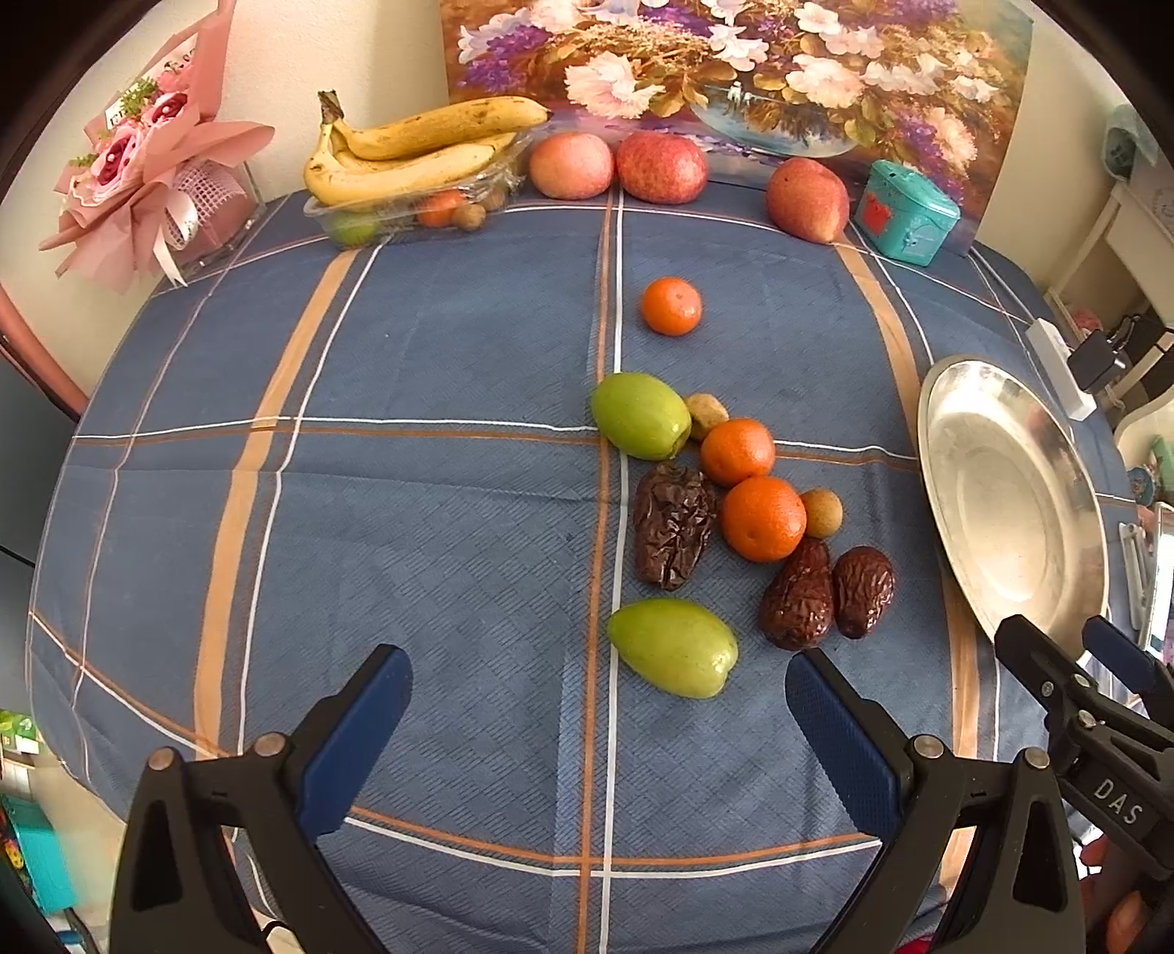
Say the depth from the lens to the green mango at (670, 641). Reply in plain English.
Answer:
The green mango at (670, 641) sits about 159 millimeters away.
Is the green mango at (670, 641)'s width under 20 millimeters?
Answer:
no
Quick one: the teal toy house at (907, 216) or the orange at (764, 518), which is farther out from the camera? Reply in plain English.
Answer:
The farther one is the teal toy house.
